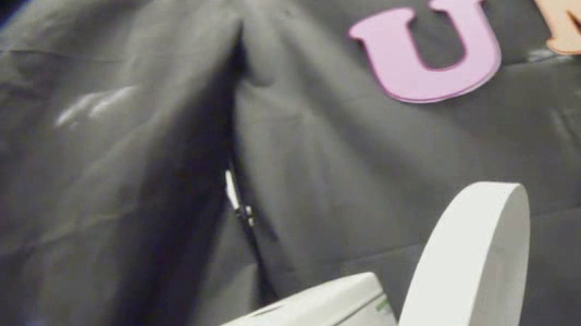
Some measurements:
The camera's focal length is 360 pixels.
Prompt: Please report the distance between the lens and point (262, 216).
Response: 0.731m.

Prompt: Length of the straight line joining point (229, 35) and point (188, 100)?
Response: 0.280m.

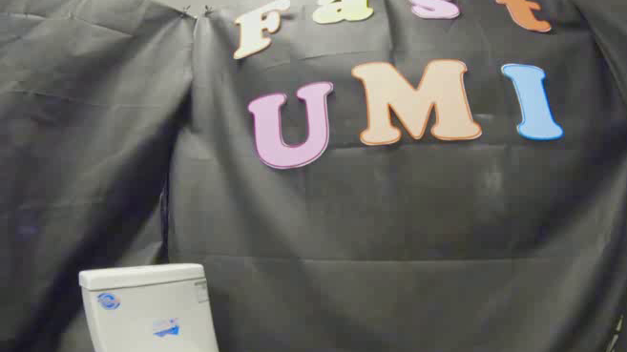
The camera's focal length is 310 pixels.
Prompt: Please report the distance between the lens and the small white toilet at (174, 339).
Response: 0.605m.

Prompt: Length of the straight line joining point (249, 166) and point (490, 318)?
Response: 0.868m.

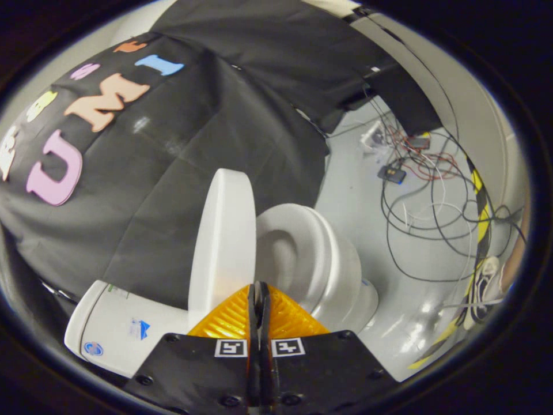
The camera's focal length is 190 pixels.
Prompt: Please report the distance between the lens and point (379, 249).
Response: 0.486m.

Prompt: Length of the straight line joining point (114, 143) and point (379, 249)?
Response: 0.973m.

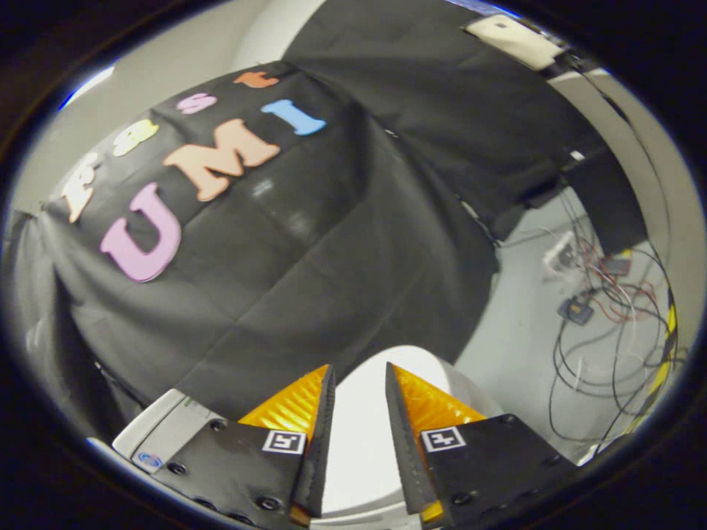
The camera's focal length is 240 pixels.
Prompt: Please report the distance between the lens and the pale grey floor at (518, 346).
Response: 0.524m.

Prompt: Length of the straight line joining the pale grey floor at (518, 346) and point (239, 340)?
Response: 0.774m.

